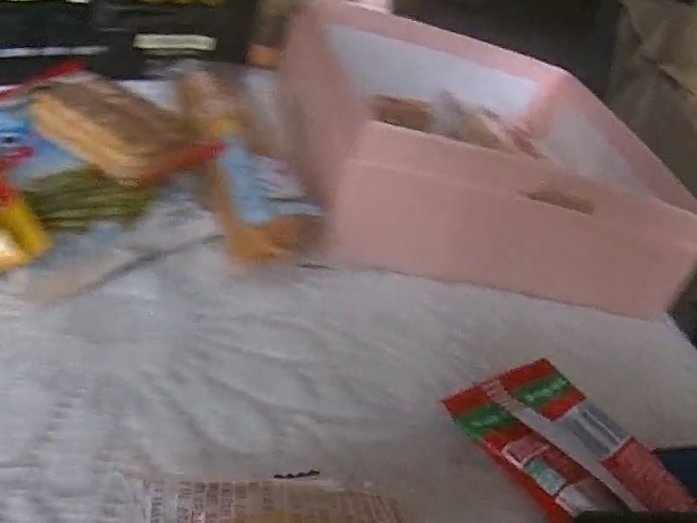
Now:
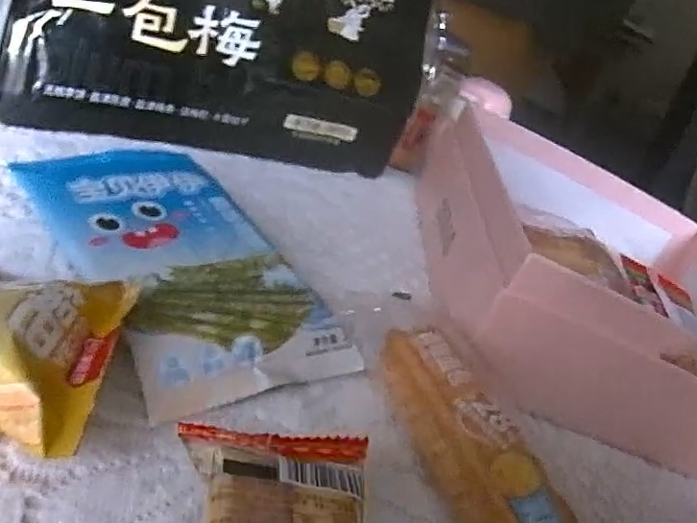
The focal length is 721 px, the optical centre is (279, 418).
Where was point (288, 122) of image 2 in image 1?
[143, 42]
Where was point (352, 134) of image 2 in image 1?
[209, 43]
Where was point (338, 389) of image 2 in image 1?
[192, 262]
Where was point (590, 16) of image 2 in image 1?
out of view
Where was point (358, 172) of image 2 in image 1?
[218, 75]
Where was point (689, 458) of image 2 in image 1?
[567, 284]
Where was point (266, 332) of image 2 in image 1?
[115, 221]
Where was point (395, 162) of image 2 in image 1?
[254, 61]
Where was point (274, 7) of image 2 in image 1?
out of view
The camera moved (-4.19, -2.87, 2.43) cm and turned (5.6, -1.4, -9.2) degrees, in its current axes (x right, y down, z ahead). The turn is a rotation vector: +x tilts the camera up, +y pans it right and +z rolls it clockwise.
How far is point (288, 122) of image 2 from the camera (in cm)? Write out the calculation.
Match in image 1: (143, 42)
Lens distortion: too large to triangulate
Depth by eye ≈ 38.1 cm
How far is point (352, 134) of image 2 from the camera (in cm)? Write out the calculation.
Match in image 1: (209, 43)
Lens distortion: too large to triangulate
Depth by eye ≈ 40.0 cm
